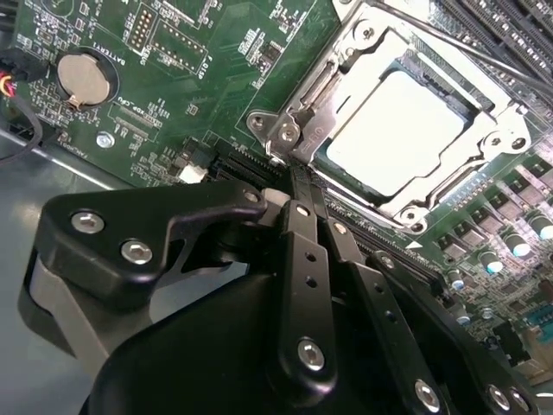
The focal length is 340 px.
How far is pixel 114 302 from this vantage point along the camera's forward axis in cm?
6.8

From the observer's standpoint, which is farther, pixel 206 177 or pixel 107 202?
pixel 206 177

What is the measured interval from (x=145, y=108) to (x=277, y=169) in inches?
2.45

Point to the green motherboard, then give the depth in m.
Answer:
(200, 78), 0.135 m

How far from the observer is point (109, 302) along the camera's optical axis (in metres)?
0.068

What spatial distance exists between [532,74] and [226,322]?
0.457 ft

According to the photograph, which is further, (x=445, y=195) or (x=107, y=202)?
(x=445, y=195)

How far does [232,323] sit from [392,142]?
100mm

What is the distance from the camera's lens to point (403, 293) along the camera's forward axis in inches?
4.13

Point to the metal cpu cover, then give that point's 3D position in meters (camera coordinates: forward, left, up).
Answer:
(346, 73), at (0.125, -0.026, 0.049)

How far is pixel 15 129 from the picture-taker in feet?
0.473

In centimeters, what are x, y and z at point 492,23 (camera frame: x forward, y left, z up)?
(11.6, -7.4, 6.2)

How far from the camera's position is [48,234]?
6.7 centimetres

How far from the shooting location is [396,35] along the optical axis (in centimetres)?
11.6

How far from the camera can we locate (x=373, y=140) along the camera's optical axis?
0.449 feet

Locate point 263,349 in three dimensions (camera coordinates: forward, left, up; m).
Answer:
(0.067, 0.002, -0.028)

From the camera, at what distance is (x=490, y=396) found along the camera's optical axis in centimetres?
7.5

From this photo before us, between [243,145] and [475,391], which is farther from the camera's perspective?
[243,145]

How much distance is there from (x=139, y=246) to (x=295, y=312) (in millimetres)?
35
